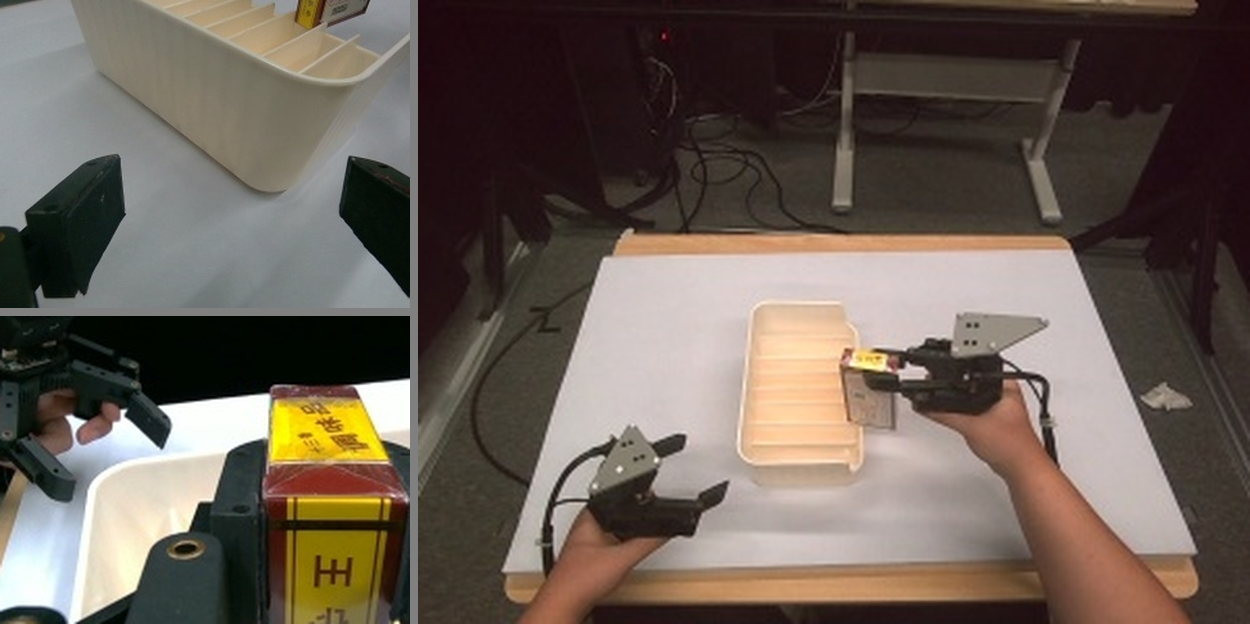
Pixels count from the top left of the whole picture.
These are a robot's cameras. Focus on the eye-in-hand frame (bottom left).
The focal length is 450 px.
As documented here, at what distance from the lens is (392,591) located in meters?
0.082

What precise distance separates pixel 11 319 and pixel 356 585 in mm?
265

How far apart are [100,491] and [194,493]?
54 mm

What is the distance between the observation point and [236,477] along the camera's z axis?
92 millimetres

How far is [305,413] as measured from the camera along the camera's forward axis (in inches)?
4.36

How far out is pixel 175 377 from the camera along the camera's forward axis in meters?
1.102

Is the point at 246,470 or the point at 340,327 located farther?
the point at 340,327

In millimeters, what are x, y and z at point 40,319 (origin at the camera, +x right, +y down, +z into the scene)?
(-97, -91, 291)

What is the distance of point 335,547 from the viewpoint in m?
0.079

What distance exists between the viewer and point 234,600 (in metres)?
0.083

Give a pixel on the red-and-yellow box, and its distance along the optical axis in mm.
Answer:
(329,558), 80 mm

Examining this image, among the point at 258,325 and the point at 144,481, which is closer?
the point at 144,481

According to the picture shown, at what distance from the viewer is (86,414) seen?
34.7cm

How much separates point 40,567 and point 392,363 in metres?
1.053

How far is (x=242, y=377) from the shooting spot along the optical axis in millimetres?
1110

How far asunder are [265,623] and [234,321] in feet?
3.339

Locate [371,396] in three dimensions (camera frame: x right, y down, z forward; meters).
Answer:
(0.193, -0.086, 0.499)

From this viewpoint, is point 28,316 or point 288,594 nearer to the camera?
point 288,594
